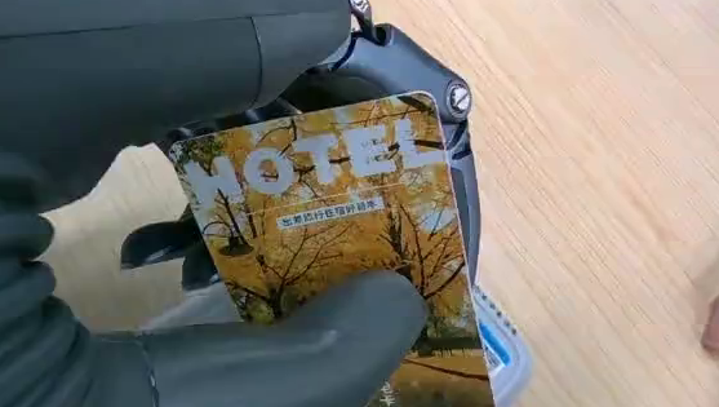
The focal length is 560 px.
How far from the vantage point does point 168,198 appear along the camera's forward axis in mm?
223

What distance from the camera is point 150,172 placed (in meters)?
0.23

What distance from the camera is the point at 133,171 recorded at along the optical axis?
0.746 feet

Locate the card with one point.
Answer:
(345, 251)

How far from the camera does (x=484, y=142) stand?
0.877 feet
